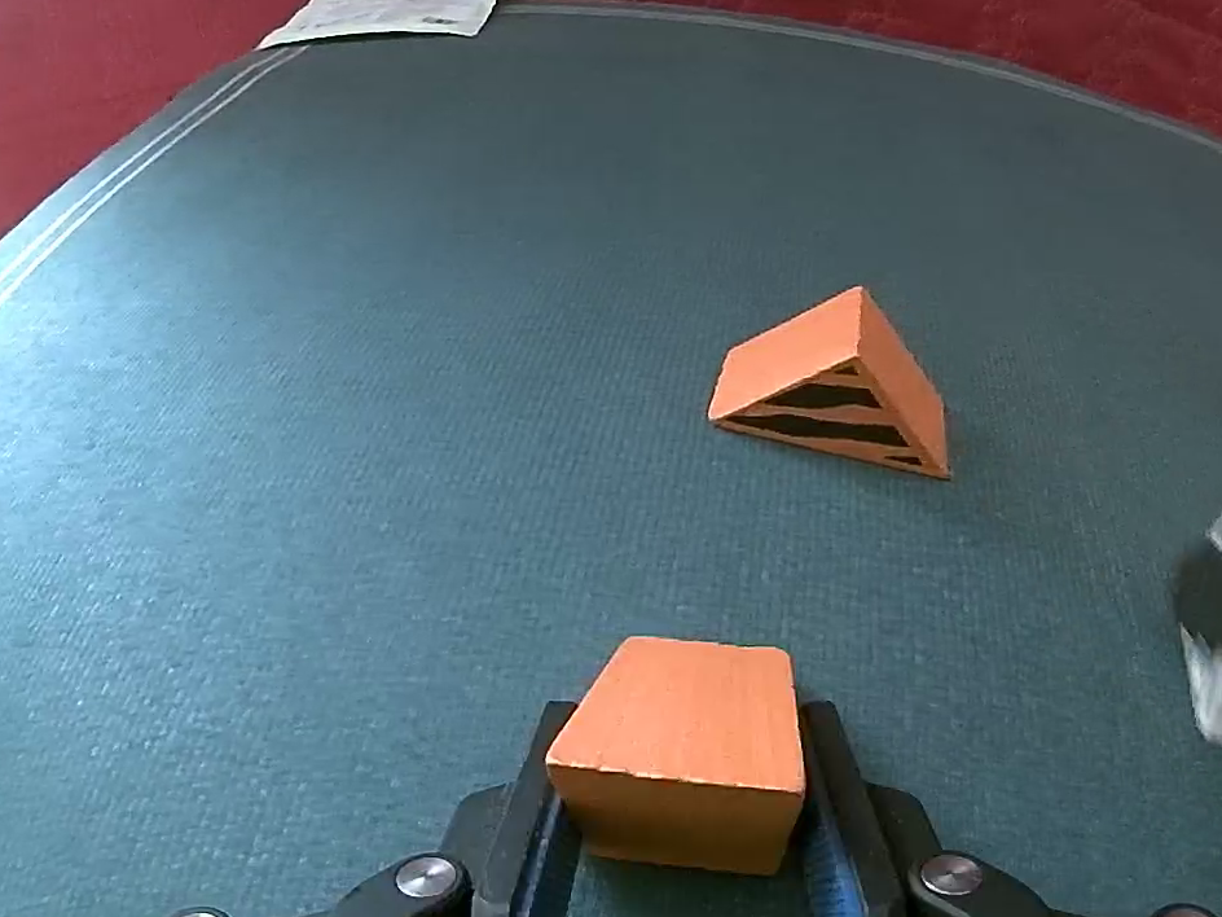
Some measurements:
If the paper slip is tapped gently on its left side as the camera sees it, so it shifts a bit, are the orange rectangular block near (681, 767) and the paper slip closer together or further apart afterwards?
A) closer together B) further apart
A) closer together
Which object has less sideways clearance from the picture's left border, the orange rectangular block near (681, 767) or the paper slip?
A) the orange rectangular block B) the paper slip
B) the paper slip
At a constant speed, which of the orange rectangular block near (681, 767) or the paper slip would the camera reach later if heading straight for it?
A) the paper slip B) the orange rectangular block
A) the paper slip
If a depth cutoff kept only the closer of the paper slip and the orange rectangular block near (681, 767), would the paper slip be cut out?
A) no B) yes
B) yes
Sweeping a ruler's edge bottom-to-top across the picture, which object does it meet first, the paper slip or the orange rectangular block near (681, 767)?
A) the paper slip B) the orange rectangular block
B) the orange rectangular block
